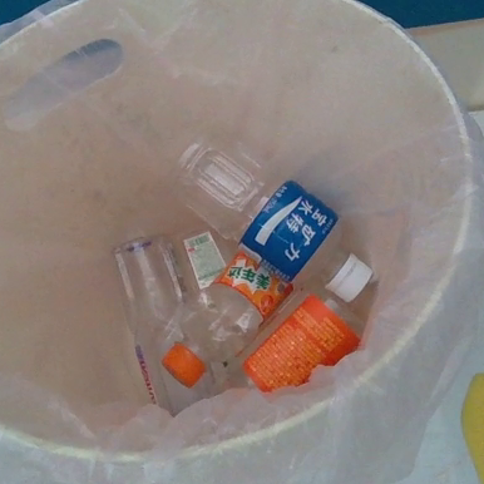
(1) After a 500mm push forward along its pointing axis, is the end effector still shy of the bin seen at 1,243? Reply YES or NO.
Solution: NO.
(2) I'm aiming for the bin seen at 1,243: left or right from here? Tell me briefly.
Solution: Going by the photo, left.
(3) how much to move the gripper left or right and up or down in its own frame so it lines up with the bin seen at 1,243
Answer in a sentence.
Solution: You'd move 131mm left and 76mm down.
